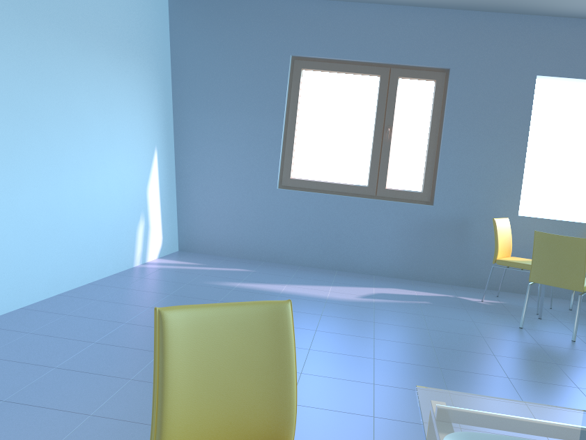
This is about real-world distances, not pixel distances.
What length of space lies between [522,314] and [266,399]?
3421 millimetres

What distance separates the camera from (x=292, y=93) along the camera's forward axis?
5.85m

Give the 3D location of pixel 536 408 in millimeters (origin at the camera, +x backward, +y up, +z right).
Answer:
(-1250, -378, 488)

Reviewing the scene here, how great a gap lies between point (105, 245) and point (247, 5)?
270 cm

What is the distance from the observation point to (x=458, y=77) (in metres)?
5.59

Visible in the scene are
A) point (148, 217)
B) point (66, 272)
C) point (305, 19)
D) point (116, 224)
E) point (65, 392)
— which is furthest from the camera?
point (305, 19)

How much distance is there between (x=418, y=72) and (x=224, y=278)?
2598 mm

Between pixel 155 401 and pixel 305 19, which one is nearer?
pixel 155 401

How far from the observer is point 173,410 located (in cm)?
128

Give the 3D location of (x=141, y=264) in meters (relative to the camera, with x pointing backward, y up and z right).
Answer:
(-5.22, -0.37, -1.28)

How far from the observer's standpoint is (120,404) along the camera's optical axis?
2.46 metres

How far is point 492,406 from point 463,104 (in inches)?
186

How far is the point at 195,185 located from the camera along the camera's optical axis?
5.99m

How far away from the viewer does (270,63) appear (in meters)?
5.79

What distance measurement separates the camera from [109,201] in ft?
14.8

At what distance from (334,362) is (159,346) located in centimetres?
207

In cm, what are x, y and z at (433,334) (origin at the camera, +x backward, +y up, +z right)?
(-398, -73, 90)

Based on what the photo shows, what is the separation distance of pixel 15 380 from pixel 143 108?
3.07 metres

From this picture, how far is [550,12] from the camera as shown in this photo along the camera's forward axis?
17.5ft

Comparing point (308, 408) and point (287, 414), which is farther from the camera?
point (308, 408)

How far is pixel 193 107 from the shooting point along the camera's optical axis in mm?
5928

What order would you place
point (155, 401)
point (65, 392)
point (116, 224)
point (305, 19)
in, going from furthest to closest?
1. point (305, 19)
2. point (116, 224)
3. point (65, 392)
4. point (155, 401)

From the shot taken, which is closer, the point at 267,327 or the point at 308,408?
the point at 267,327
